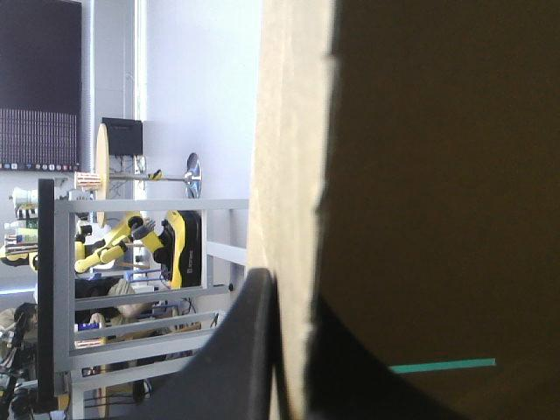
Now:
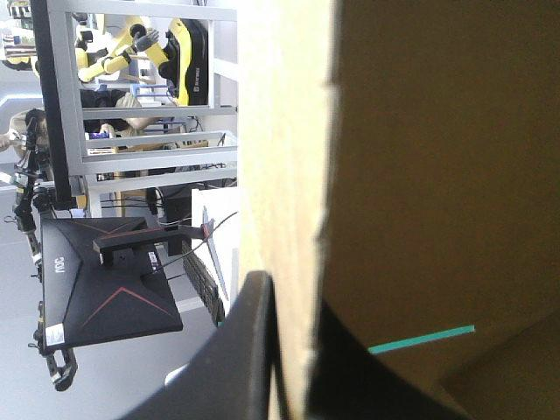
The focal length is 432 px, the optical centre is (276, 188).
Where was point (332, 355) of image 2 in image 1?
on the gripper
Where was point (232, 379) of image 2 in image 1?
on the gripper
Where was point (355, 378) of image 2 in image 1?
on the gripper
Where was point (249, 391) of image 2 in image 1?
on the gripper
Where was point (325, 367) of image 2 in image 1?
on the gripper
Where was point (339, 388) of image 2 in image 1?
on the gripper
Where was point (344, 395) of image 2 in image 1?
on the gripper
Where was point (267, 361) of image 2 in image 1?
on the gripper
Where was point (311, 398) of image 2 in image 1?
on the gripper
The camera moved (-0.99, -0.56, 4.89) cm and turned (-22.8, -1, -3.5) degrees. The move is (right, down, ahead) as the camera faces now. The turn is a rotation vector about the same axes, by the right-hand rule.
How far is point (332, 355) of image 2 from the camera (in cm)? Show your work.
Match in image 1: it moves with the camera, so can't triangulate
Depth ≈ 7.6 cm
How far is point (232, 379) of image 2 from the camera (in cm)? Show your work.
Match in image 1: it moves with the camera, so can't triangulate
Depth ≈ 6.9 cm
